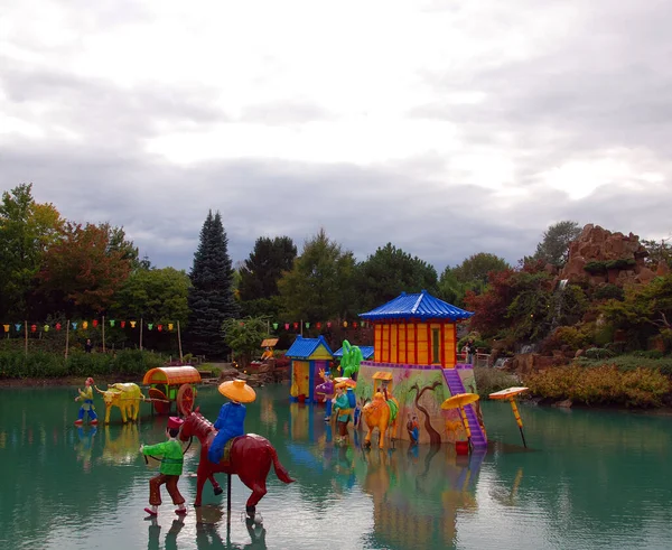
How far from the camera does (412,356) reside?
1745 cm

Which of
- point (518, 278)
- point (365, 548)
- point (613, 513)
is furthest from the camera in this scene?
point (518, 278)

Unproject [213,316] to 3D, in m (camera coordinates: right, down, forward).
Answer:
(-7.46, 2.52, 39.53)

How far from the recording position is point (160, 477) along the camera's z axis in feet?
32.2

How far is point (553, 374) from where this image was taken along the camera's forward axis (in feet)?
81.9

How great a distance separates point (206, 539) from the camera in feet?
30.0

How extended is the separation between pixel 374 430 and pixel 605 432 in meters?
6.84

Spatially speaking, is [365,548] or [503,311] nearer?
[365,548]

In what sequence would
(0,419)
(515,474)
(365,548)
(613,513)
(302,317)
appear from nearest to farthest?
(365,548), (613,513), (515,474), (0,419), (302,317)

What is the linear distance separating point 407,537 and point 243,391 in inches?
127

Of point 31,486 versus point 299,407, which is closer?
point 31,486

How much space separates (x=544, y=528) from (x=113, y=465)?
8904mm

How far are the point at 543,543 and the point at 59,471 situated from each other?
9520mm

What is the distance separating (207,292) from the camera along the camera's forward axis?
39.9 metres

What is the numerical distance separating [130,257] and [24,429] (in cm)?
3493

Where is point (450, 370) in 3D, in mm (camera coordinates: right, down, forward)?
(2989, 2479, 16922)

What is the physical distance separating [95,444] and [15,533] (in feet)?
23.6

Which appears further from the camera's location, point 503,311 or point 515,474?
point 503,311

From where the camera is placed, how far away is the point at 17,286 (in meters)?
36.3

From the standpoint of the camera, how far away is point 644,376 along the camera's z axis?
2312cm

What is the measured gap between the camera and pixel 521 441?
17156 mm

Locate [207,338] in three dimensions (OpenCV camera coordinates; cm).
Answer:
(-778, 387, 3944)

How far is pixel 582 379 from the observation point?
79.3 feet
